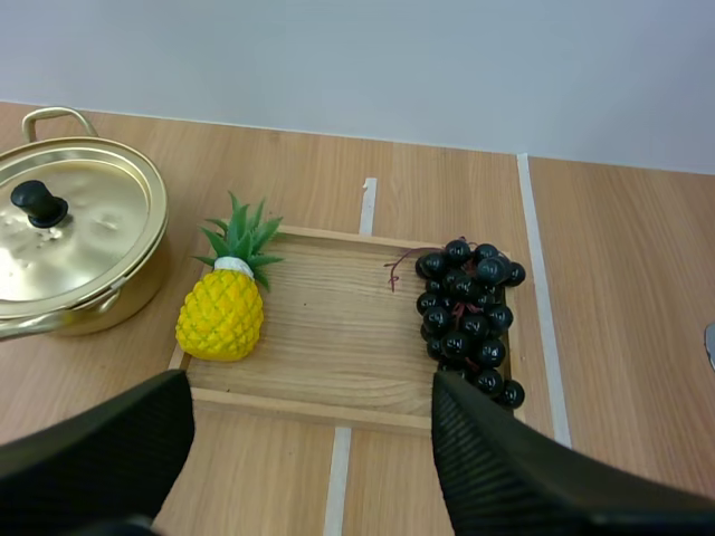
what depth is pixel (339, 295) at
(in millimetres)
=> 369
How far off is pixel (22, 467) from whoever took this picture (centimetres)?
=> 6.2
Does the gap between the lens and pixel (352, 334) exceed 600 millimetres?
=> No
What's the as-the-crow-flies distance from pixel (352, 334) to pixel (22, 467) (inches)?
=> 11.5
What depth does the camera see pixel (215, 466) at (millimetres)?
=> 304
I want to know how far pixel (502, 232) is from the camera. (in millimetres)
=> 422
